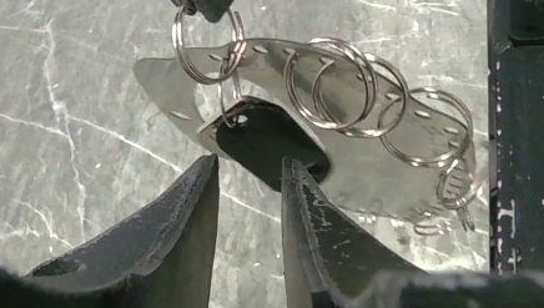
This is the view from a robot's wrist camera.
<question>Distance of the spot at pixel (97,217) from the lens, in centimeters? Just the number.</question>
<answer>48.8</answer>
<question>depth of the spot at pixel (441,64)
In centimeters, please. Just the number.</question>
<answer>43.4</answer>
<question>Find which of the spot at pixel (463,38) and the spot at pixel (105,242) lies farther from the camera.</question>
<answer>spot at pixel (463,38)</answer>
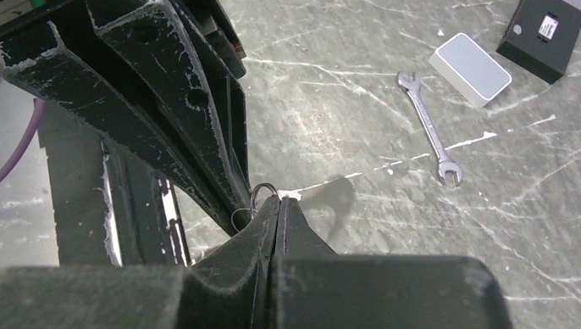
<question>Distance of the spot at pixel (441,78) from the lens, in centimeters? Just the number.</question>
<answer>52.6</answer>
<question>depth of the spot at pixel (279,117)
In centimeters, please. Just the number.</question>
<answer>46.5</answer>
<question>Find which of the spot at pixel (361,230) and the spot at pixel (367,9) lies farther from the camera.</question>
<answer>spot at pixel (367,9)</answer>
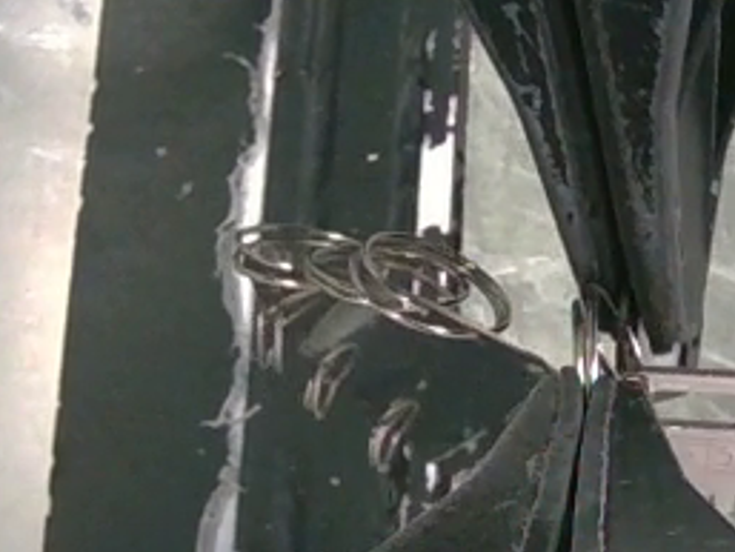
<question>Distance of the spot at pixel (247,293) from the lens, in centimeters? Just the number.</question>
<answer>41.4</answer>
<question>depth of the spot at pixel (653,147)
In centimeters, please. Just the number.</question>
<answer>14.5</answer>
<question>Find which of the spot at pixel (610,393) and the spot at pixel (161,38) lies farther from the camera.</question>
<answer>spot at pixel (161,38)</answer>
